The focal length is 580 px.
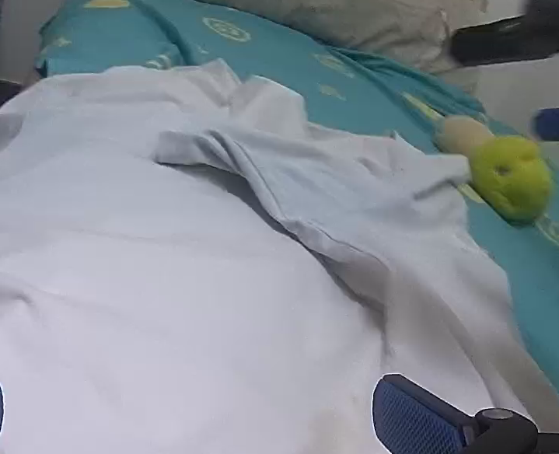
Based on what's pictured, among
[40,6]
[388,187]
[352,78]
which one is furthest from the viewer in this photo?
[40,6]

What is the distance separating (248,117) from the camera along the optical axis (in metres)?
0.448

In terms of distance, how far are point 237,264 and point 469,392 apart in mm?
139

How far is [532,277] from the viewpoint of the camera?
536 millimetres

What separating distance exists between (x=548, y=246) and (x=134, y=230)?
58.0 centimetres

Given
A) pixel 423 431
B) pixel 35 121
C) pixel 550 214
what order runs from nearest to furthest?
pixel 423 431
pixel 35 121
pixel 550 214

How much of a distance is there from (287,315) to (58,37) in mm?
518

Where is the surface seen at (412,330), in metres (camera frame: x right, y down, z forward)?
(0.072, 0.054, 0.302)

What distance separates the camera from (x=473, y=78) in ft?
3.779

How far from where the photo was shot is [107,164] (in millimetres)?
335

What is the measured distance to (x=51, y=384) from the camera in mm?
197

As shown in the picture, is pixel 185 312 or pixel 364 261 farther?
pixel 364 261

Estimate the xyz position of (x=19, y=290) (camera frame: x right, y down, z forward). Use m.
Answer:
(-0.110, 0.027, 0.228)

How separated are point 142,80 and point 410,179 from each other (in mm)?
230

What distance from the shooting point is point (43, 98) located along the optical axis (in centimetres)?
40.7

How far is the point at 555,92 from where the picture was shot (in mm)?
1338

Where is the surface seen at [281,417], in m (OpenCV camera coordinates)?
(0.002, 0.073, 0.216)

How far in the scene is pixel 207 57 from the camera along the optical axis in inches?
25.78

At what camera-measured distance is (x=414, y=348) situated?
297mm

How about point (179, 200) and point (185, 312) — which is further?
point (179, 200)

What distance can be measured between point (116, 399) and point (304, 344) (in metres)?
0.093

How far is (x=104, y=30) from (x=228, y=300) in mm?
491

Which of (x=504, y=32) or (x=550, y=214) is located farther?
(x=550, y=214)
